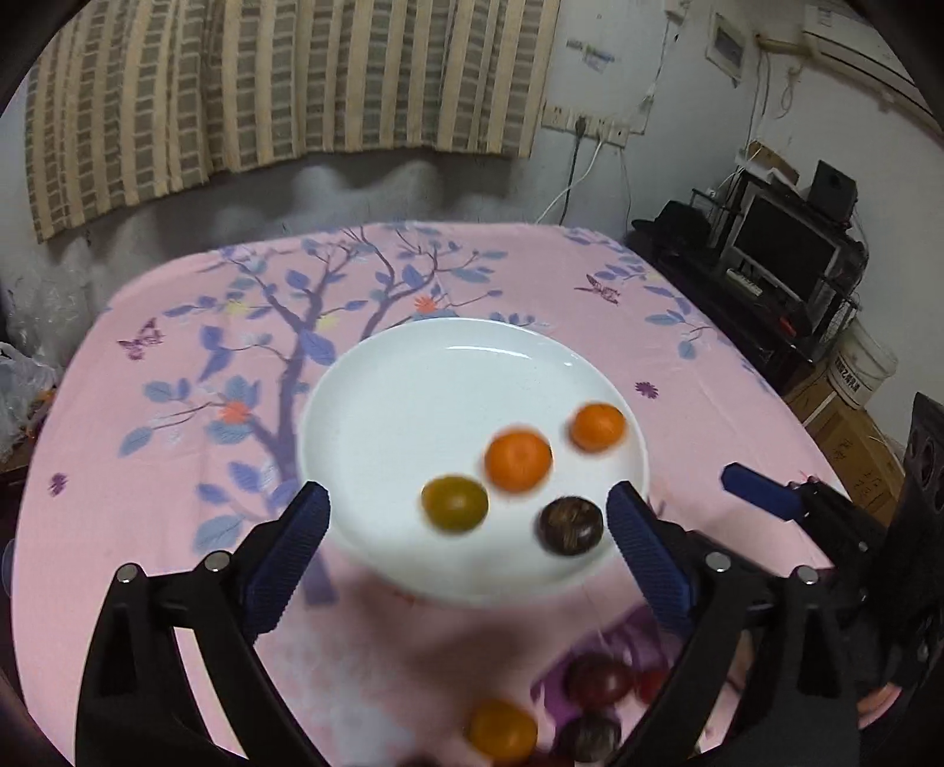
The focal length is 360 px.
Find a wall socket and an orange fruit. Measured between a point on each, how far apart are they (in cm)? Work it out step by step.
Wall socket: pixel (614, 131), depth ~ 89.2 cm
Orange fruit: pixel (516, 456), depth ~ 22.9 cm
Gap in the image plane ~ 98.5 cm
Depth gap = 89.2 - 22.9 = 66.3 cm
Total distance = sqrt(gap in the image plane**2 + depth gap**2) = sqrt(98.5**2 + 66.3**2) = 118.7 cm
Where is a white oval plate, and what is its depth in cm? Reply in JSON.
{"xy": [411, 408], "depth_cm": 29.1}
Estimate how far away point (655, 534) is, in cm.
8.0
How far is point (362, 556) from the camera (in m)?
0.176
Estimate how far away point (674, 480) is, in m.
0.273
